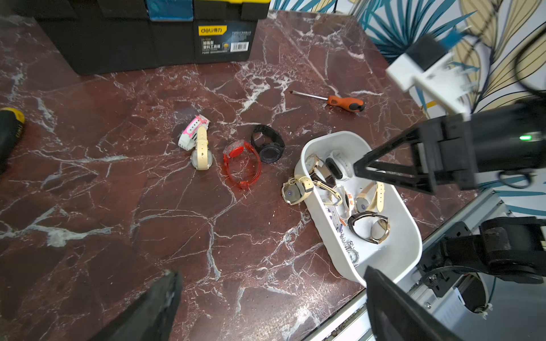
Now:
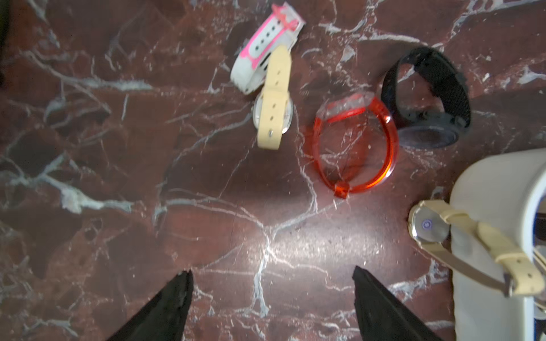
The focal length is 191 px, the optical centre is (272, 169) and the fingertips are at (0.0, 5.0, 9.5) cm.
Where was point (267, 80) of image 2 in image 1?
[197, 137]
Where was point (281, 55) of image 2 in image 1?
[202, 129]
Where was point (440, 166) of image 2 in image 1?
[287, 168]
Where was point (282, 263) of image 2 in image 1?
[223, 237]
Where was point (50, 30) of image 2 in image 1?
[56, 137]
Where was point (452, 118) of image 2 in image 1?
[274, 143]
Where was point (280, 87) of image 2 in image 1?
[203, 138]
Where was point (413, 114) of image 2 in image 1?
[261, 145]
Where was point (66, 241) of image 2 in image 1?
[47, 273]
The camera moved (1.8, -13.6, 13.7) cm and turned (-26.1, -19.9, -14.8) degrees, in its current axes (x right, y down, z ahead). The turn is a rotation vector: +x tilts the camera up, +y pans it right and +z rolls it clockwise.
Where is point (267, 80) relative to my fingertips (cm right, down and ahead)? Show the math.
In image 1: (197, 137)
Lens distortion: small
With the camera's turn undone = (197, 137) rotated by (26.1, 19.9, 14.8) degrees = (284, 25)
Parallax in y = 25 − 80 = -55 px
Pixels from centre = 25 − 169 = -144 px
Depth = (focal length × move down − pixels from centre × move ahead) ÷ parallax = (191 × (-13.6) − (-144) × 13.7) ÷ (-55) = (-2597.6 − (-1972.8)) ÷ (-55) = -624.8 ÷ (-55) = 11.4 cm
Right of the camera ≈ -0.3 cm
Down from the camera ≈ -5.1 cm
From the fingertips = (right, down, depth) − fingertips = (-0.3, -5.1, 11.4) − (0.0, 5.0, 9.5) = (-0.3, -10.1, 1.9) cm
Is that point where the fingertips would close? no
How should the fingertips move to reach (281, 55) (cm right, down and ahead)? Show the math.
In image 1: (202, 129)
Lens distortion: small
With the camera's turn undone = (202, 129) rotated by (26.1, 19.9, 14.8) degrees = (291, 14)
Parallax in y = 14 − 55 = -41 px
Pixels from centre = 14 − 169 = -155 px
Depth = (focal length × move down − pixels from centre × move ahead) ÷ parallax = (191 × (-13.6) − (-155) × 13.7) ÷ (-41) = (-2597.6 − (-2123.5)) ÷ (-41) = -474.1 ÷ (-41) = 11.6 cm
Right of the camera ≈ 0.5 cm
Down from the camera ≈ -6.5 cm
From the fingertips = (right, down, depth) − fingertips = (0.5, -6.5, 11.6) − (0.0, 5.0, 9.5) = (0.5, -11.5, 2.1) cm
Is that point where the fingertips would close? no
